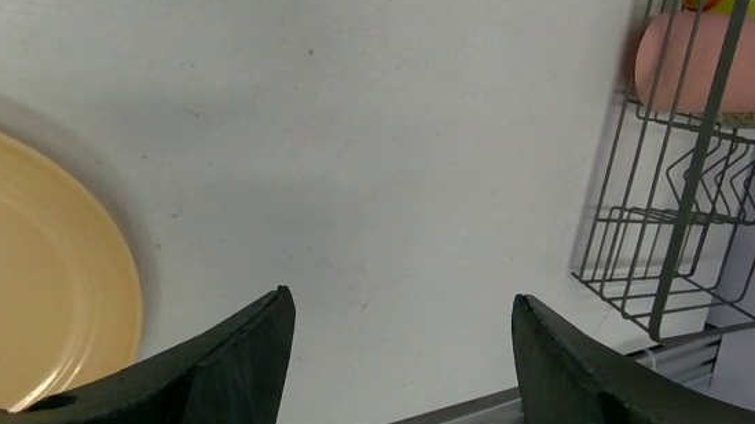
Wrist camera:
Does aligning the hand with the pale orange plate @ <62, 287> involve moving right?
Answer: no
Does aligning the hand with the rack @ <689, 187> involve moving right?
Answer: yes
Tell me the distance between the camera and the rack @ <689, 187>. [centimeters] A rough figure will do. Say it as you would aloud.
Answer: forty-one centimetres
